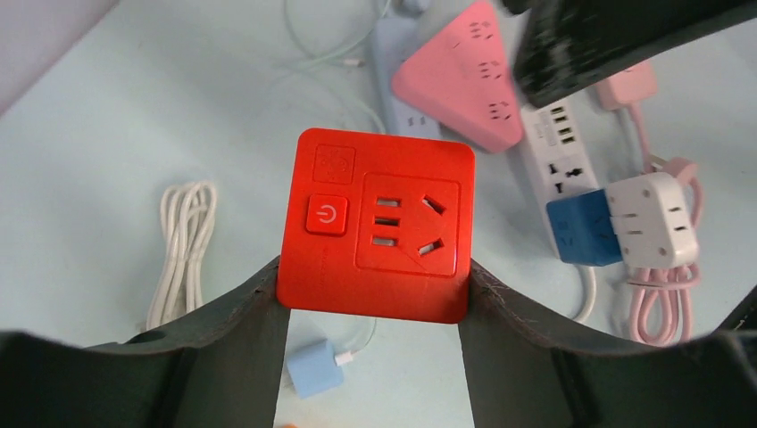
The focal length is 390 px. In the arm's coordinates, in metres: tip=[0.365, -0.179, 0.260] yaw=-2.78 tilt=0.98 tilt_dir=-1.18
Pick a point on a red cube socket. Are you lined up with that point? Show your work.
Red cube socket: pixel (374, 262)
Where the gripper would land if lowered straight down: (377, 263)
Offset right in the image ≈ 0.001 m
Offset up in the image ≈ 0.001 m
Image right, in the arm's axes = (cos(yaw), sin(yaw)) = (cos(-2.78), sin(-2.78)) = (-0.935, -0.354)
Image up, in the arm's axes = (-sin(yaw), cos(yaw)) = (0.354, -0.935)
Move = offset right × image right + offset up × image up = 0.001 × (-0.935, -0.354) + 0.001 × (0.354, -0.935) = (-0.001, -0.001) m
New position = tip + move = (0.365, -0.179) + (-0.001, -0.001) = (0.364, -0.180) m
Length of the move = √((-0.001)² + (-0.001)²) = 0.001 m
Lined up (within 0.02 m)? 0.001 < 0.02, so yes
